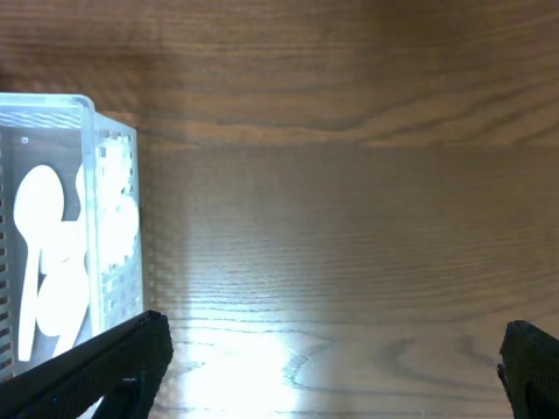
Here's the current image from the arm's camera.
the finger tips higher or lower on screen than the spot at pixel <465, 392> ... Higher.
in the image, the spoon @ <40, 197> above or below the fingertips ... Above.
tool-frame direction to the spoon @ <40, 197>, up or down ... Down.
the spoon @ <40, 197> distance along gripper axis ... 8.5in.
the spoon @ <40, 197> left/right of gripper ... Left.
